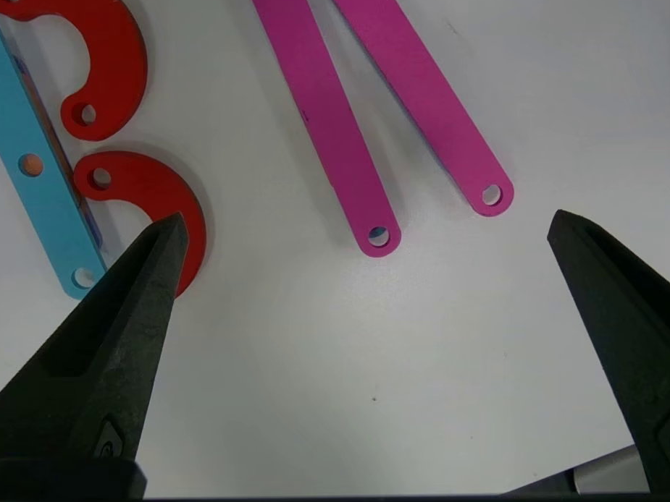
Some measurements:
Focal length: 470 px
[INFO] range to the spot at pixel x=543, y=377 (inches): 9.5
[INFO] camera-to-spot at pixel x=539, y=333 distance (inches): 9.2
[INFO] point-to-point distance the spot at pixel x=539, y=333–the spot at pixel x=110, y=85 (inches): 8.9
